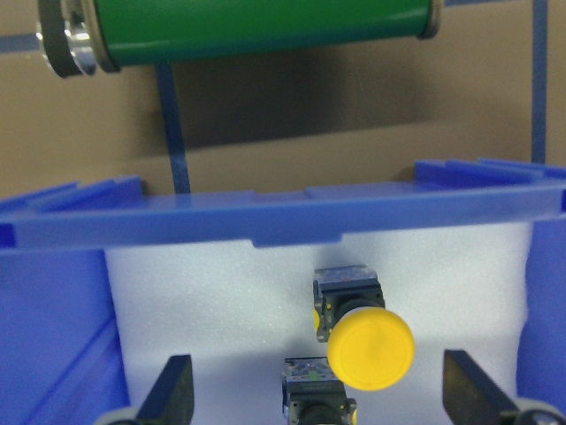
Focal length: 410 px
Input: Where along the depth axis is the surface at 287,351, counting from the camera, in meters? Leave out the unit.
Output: 0.265
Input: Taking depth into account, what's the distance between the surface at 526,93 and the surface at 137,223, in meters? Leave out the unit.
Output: 0.259
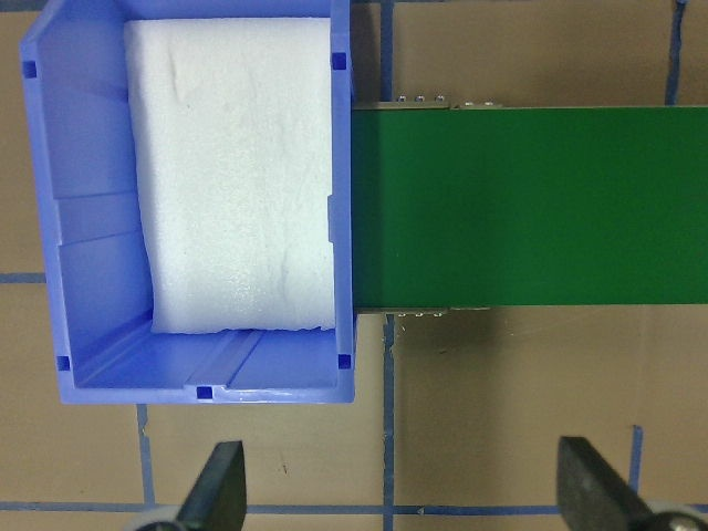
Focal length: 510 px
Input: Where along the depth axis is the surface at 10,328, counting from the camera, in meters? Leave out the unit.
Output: 0.490
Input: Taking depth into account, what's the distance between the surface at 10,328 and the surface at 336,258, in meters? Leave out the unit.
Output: 0.361
